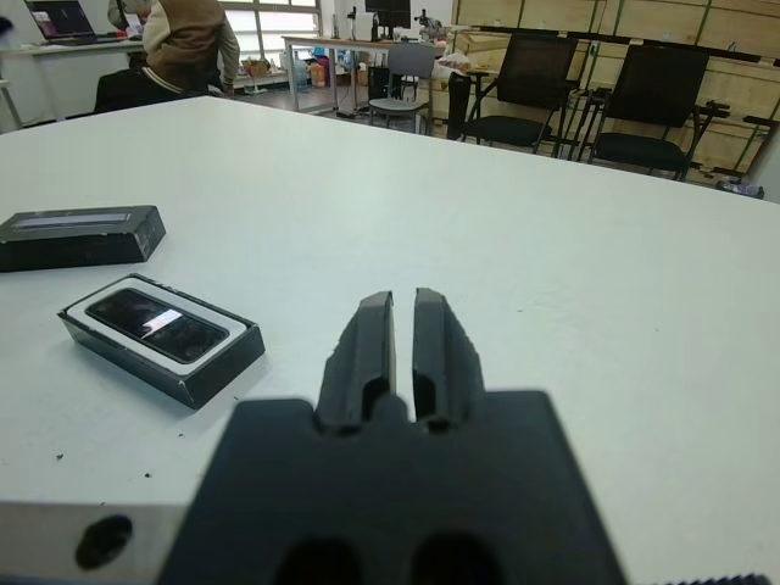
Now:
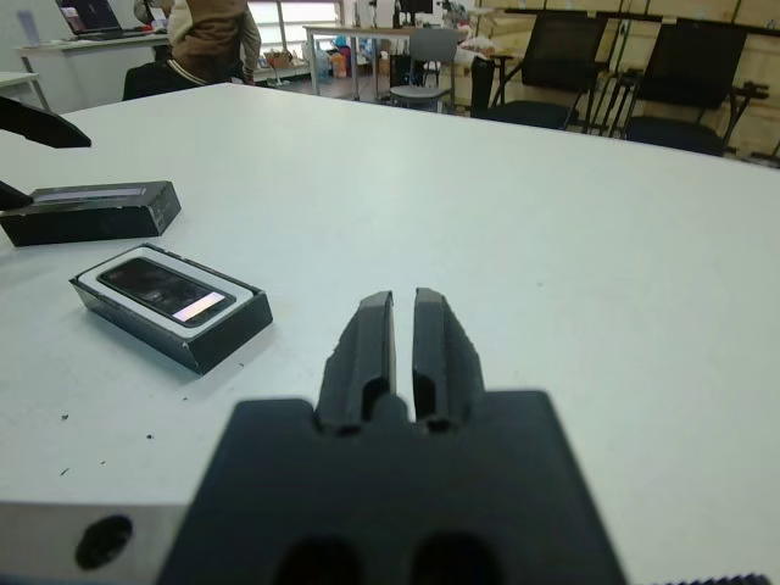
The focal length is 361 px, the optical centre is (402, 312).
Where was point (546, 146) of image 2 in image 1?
[521, 169]
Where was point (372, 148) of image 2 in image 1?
[354, 168]
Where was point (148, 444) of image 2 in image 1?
[145, 482]
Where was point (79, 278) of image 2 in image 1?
[68, 311]
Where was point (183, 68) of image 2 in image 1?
[158, 76]
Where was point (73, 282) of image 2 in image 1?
[61, 315]
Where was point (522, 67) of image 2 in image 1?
[497, 84]
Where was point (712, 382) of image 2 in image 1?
[676, 405]
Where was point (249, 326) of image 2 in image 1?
[242, 359]
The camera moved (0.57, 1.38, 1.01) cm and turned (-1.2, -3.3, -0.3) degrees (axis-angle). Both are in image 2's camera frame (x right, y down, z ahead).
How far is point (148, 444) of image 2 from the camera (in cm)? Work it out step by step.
Match in image 1: (145, 482)
Lens distortion: small
With the camera's turn undone = (145, 482) rotated by (1.2, 3.3, 0.3) degrees = (176, 465)
Shift in x = 176 - 148 = 28 px
Pixels from centre = 176 - 402 = -226 px
Depth = (focal length * move right - pixels from centre * move ahead) / shift = (361 * 0.57 - (-226) * 1.01) / 28 = (205.77 - (-228.26)) / 28 = 434.03 / 28 = 15.5 cm
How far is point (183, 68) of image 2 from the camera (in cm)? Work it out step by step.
Match in image 1: (158, 76)
Lens distortion: small
With the camera's turn undone = (158, 76) rotated by (1.2, 3.3, 0.3) degrees = (185, 73)
Shift in y = 73 - 68 = 5 px, too small to triangulate
Depth ≈ 188.8 cm
